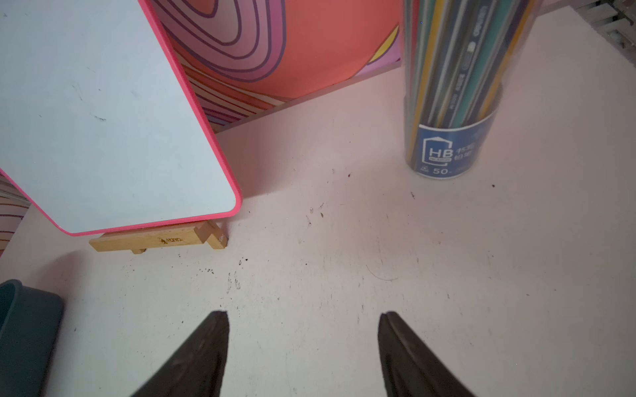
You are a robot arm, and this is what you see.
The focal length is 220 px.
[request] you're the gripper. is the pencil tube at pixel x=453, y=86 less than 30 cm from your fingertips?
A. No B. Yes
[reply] B
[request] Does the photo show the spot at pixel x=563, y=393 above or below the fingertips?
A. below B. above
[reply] A
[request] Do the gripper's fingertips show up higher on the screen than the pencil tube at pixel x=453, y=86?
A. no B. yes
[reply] A
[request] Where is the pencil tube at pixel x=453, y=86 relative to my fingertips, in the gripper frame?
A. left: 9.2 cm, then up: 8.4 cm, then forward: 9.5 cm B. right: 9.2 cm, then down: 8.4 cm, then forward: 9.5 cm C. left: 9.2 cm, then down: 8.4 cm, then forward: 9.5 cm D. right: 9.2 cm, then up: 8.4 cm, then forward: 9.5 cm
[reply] D
